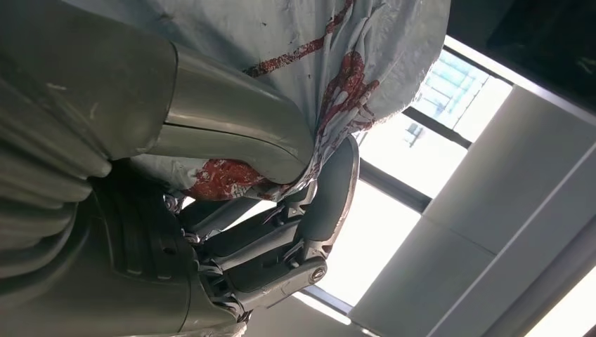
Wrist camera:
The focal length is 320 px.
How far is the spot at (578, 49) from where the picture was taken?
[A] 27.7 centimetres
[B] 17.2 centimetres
A
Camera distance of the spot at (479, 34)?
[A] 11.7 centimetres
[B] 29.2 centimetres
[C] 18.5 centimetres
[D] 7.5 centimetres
B
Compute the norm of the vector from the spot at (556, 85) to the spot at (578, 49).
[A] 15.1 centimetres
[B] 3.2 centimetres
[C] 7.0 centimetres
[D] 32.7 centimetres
B
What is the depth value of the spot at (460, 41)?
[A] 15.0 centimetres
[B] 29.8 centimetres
B
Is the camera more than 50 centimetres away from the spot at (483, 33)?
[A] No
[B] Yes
A
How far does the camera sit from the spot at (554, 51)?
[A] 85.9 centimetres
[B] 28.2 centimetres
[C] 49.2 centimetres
B
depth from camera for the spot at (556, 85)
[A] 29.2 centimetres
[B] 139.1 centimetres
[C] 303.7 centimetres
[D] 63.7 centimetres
A
